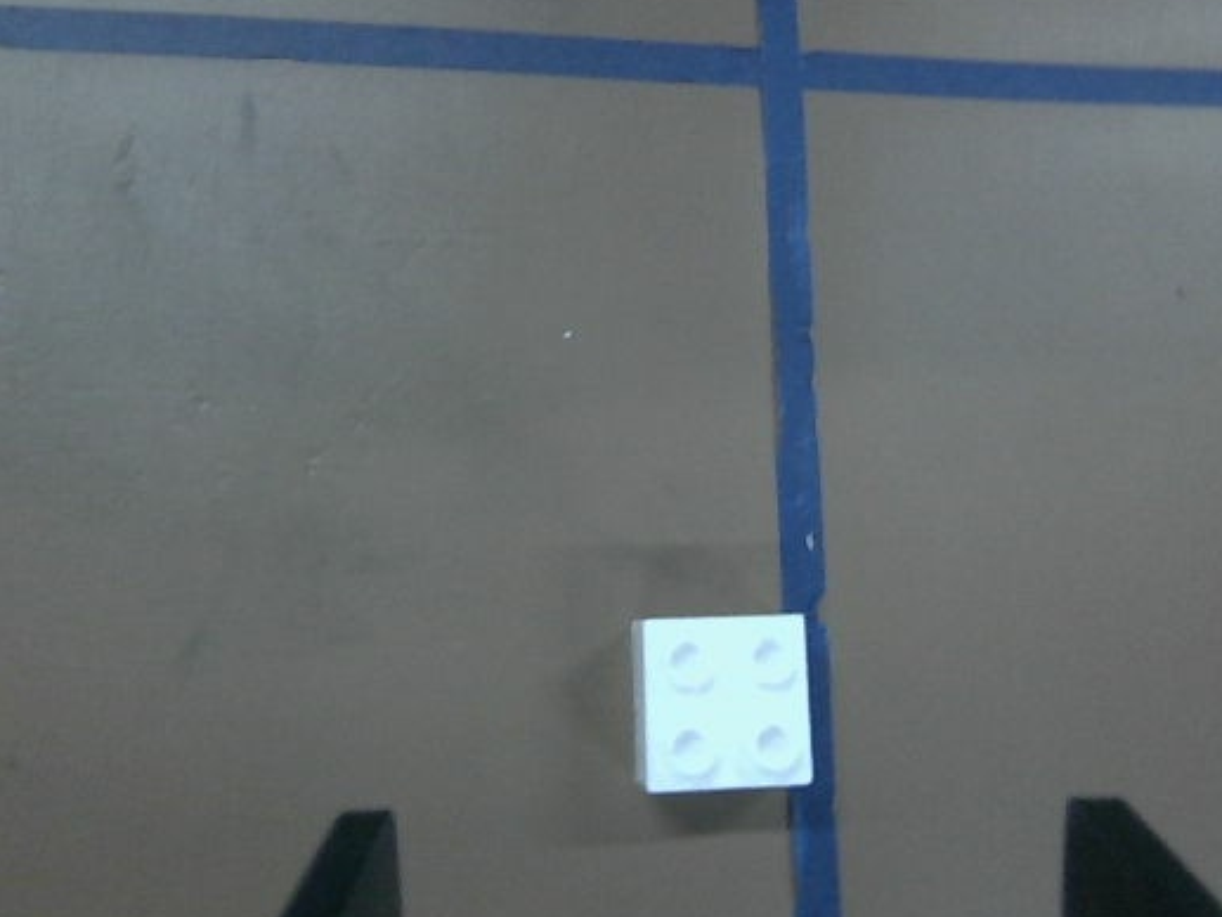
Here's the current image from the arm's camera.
What's the camera depth reading for the block located at (719, 684)? 21.1 cm
open gripper how much for the block located at (719, 684)? 3.3 cm
